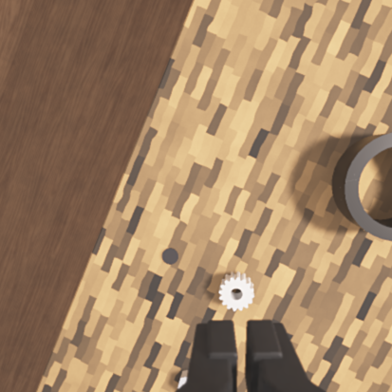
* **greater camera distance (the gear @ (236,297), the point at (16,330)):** The point at (16,330)
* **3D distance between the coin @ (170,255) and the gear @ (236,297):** 0.08 meters
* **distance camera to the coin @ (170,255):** 0.40 meters
